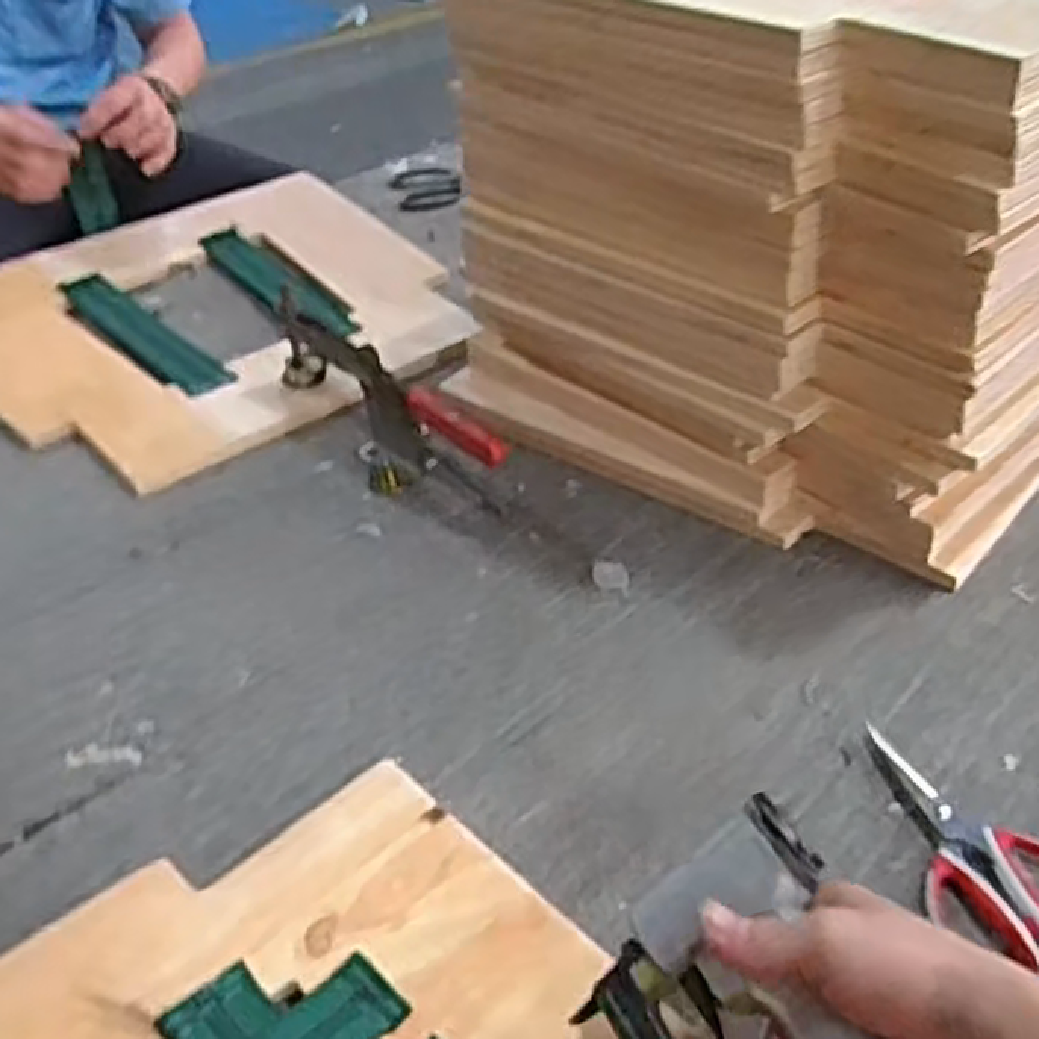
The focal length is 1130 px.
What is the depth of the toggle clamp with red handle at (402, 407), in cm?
98.8
